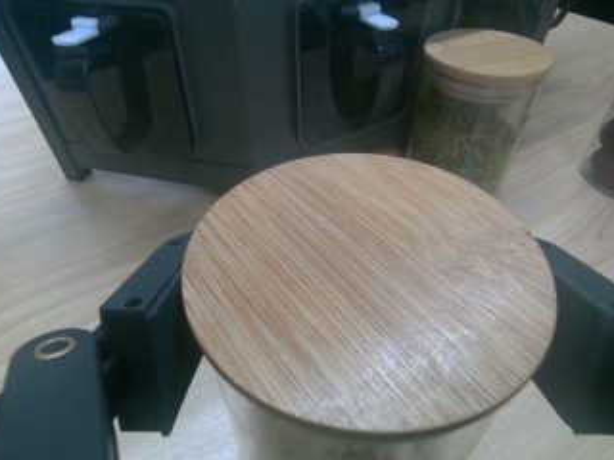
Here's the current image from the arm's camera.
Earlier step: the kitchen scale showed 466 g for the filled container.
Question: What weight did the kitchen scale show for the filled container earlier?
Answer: The scale showed 466 g.

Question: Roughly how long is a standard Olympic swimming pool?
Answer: 50 metres

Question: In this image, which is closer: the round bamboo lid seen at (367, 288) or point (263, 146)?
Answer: the round bamboo lid seen at (367, 288)

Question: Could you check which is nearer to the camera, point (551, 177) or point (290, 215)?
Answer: point (290, 215)

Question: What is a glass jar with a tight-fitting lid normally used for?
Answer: Storing dry food or spices

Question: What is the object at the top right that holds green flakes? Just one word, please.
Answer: Jar

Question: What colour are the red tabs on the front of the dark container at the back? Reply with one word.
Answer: White

